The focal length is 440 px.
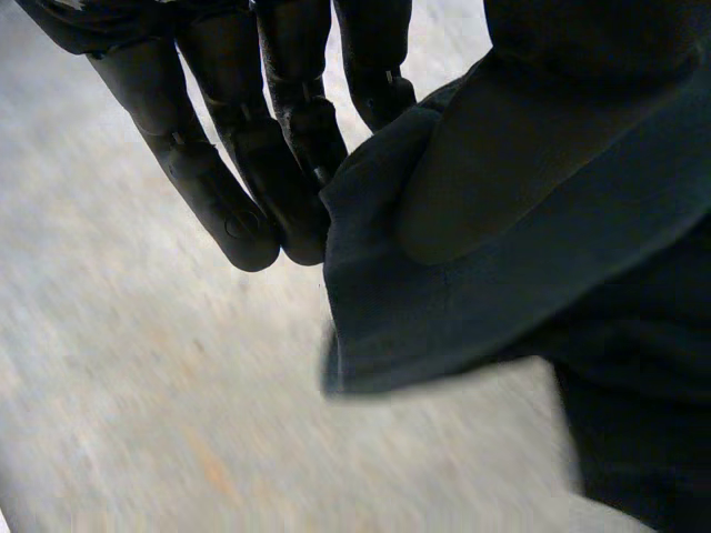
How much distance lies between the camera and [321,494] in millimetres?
529

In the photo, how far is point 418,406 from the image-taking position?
0.541 metres

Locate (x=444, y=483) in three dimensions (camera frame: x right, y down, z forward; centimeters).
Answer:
(10.4, 25.3, 51.3)

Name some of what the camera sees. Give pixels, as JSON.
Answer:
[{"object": "dark garment", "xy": [467, 322]}]

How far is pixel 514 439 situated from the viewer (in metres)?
0.511

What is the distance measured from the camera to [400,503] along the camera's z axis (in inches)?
20.28

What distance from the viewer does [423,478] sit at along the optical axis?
1.703 ft

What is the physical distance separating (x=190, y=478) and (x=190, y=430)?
0.059m

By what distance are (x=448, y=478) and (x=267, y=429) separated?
232 millimetres

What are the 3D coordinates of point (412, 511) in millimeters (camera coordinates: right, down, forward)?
(66, 285, 511)

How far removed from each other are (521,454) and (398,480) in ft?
0.486

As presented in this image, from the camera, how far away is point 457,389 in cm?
53.9

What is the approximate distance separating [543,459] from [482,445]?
0.069m

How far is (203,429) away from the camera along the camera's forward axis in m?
0.572

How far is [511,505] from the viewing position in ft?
1.610
